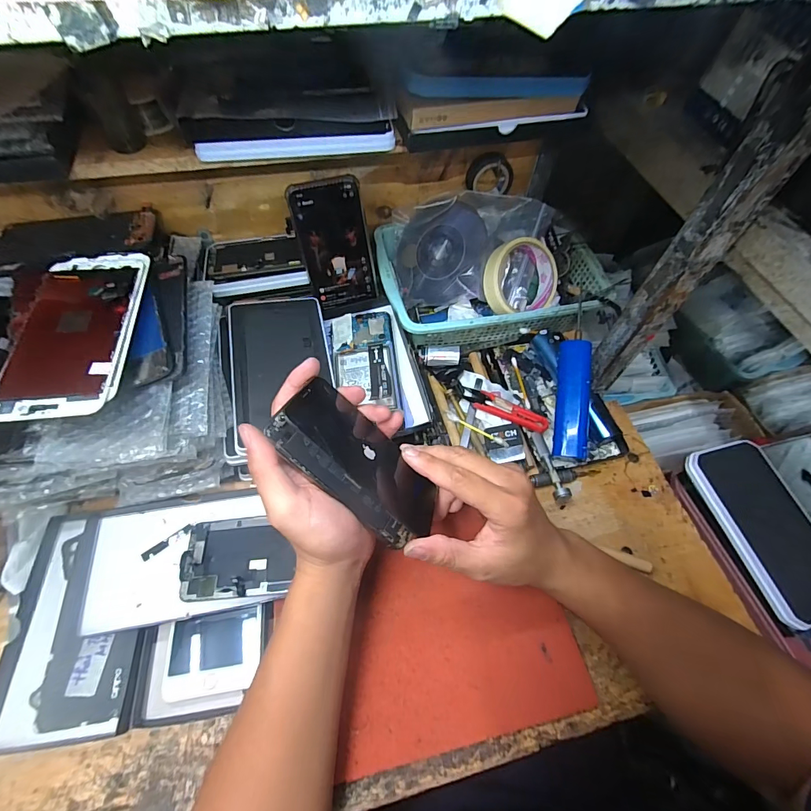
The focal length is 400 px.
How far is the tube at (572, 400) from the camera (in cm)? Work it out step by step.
Endpoints: (575, 339), (569, 460)
Real size ≈ 13.3 cm
Size in pixels = √((575 − 569)² + (460 − 339)²) = 121 px
Distance = focal length × real size ÷ size in pixels = 400 × 13.3 ÷ 121 = 44.0 cm
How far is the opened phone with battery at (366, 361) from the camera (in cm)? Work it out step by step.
Endpoints: (379, 311), (392, 408)
Real size ≈ 11.0 cm
Size in pixels = √((392 − 379)² + (408 − 311)²) = 98 px
Distance = focal length × real size ÷ size in pixels = 400 × 11.0 ÷ 98 = 44.9 cm
